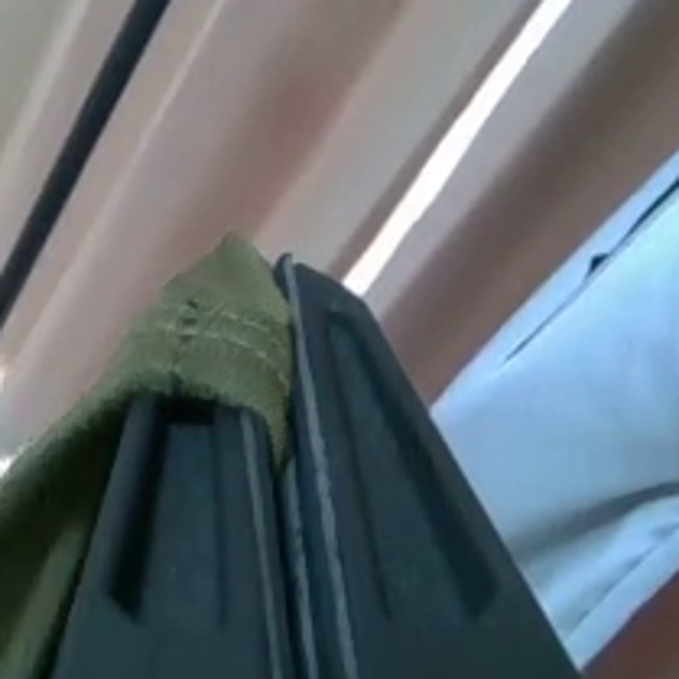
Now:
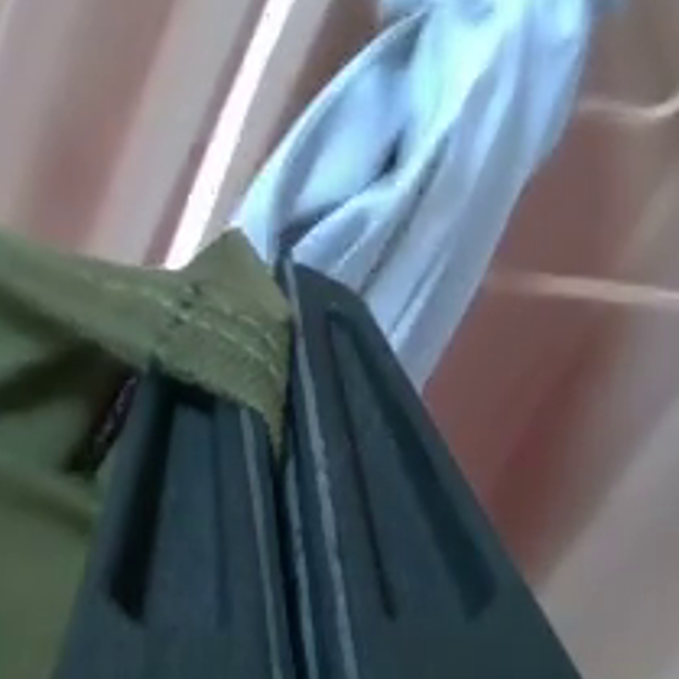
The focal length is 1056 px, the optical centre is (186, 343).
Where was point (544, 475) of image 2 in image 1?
out of view
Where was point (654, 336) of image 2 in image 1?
out of view
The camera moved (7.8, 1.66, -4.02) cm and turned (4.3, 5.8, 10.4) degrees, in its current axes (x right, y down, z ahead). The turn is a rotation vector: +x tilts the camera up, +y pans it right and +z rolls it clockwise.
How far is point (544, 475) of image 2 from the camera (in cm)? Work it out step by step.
In image 1: out of view, so can't triangulate
Depth by eye: about 72.6 cm
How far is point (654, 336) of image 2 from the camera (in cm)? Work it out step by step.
In image 1: out of view, so can't triangulate
Depth by eye: about 65.9 cm
